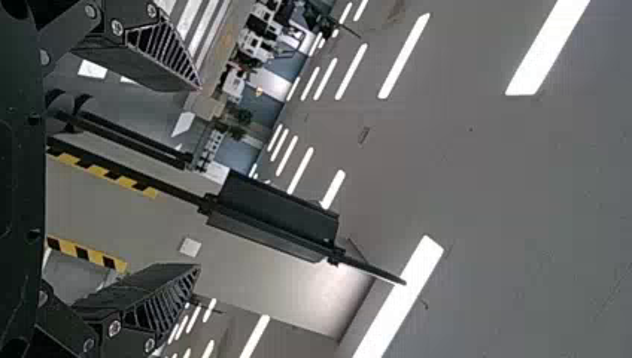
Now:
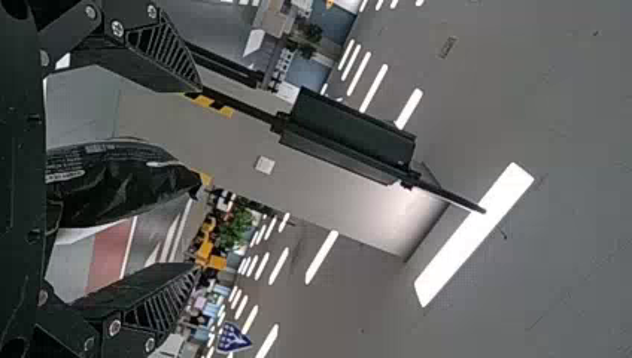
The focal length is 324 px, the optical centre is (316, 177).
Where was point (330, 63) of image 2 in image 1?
[259, 144]
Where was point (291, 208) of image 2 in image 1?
[218, 291]
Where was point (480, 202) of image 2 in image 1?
[401, 274]
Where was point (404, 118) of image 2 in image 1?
[329, 198]
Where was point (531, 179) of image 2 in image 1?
[441, 250]
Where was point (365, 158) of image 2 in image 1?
[293, 237]
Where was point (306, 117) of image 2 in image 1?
[234, 198]
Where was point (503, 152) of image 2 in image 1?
[416, 227]
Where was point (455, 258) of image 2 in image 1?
[385, 334]
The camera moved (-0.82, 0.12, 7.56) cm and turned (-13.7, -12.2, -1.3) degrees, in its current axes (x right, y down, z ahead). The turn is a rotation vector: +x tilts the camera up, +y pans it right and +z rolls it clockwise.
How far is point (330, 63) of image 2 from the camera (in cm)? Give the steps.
Same point in image 1: (259, 144)
Lens distortion: small
Corrected for the turn = (259, 144) rotated by (13.7, 12.2, 1.3) degrees = (329, 62)
Shift in x = 329 − 330 = -1 px, too small to triangulate
Depth ≈ 1200.8 cm
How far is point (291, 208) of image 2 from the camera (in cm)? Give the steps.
Same point in image 1: (218, 291)
Lens distortion: small
Corrected for the turn = (218, 291) rotated by (13.7, 12.2, 1.3) degrees = (292, 205)
Shift in y = 205 − 208 = -3 px, too small to triangulate
Depth ≈ 267.6 cm
